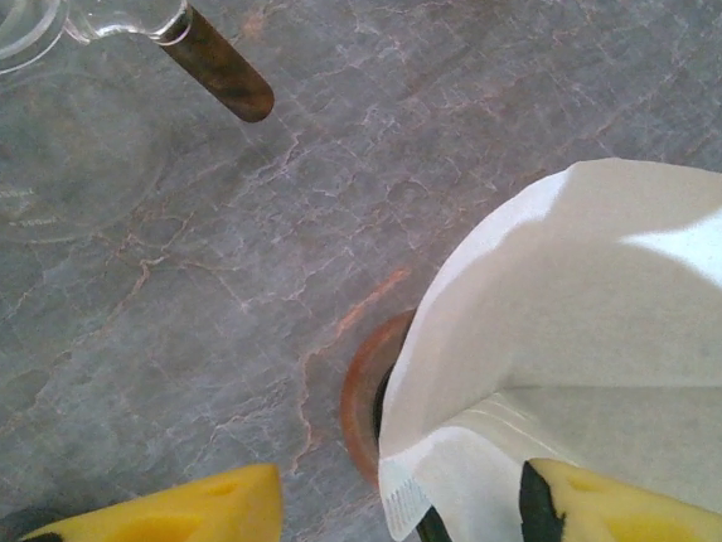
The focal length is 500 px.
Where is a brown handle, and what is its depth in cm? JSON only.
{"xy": [193, 43], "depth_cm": 19.2}
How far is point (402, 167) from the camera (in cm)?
28.7
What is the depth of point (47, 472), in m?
0.227
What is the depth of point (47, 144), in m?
0.252
